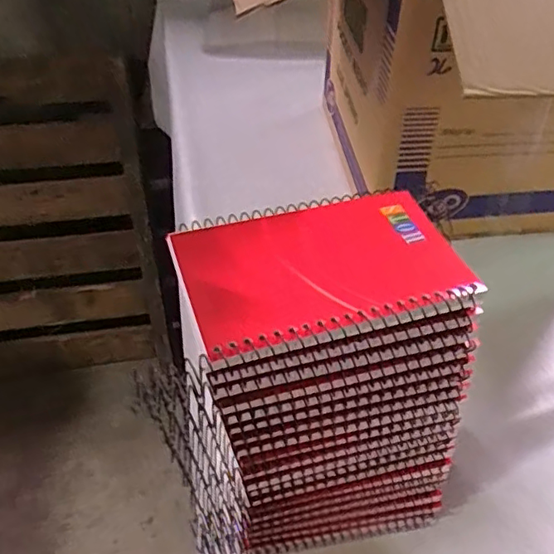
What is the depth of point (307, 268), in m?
0.274
